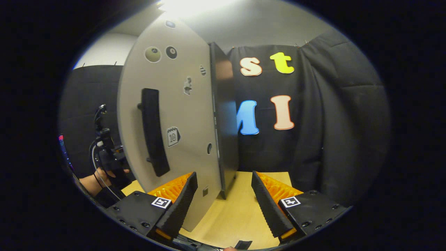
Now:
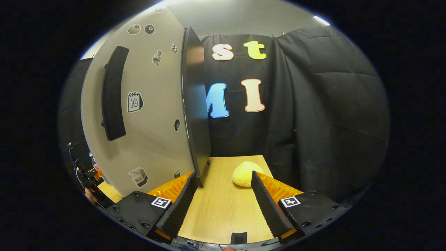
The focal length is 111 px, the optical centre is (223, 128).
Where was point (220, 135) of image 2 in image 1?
[249, 151]
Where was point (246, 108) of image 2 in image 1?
[276, 126]
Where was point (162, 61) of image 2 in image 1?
[193, 88]
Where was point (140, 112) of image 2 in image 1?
[179, 144]
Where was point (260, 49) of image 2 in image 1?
[287, 62]
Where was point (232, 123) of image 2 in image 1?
[261, 140]
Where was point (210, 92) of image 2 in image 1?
[240, 109]
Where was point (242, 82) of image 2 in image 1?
[272, 99]
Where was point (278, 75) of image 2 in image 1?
[306, 90]
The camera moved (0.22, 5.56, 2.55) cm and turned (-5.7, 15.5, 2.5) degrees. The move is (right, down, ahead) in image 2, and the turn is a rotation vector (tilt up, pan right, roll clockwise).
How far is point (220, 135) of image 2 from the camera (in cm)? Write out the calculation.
In image 1: (249, 151)
Lens distortion: too large to triangulate
Depth by eye: about 86.9 cm
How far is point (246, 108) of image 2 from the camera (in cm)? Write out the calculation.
In image 1: (276, 126)
Lens distortion: too large to triangulate
Depth by eye: about 83.8 cm
